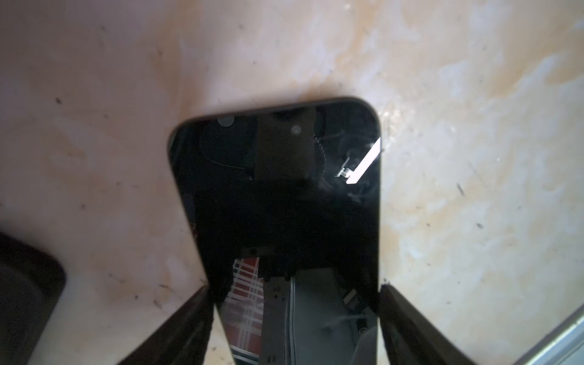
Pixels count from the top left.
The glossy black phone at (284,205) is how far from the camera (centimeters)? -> 8.3 centimeters.
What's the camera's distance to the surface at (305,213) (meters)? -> 0.084 meters.
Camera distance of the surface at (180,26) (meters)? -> 0.064 meters.
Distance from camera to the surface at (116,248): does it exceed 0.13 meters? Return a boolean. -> False
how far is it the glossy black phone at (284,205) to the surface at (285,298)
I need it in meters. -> 0.044 meters.
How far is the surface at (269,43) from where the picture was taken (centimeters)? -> 6.7 centimeters.
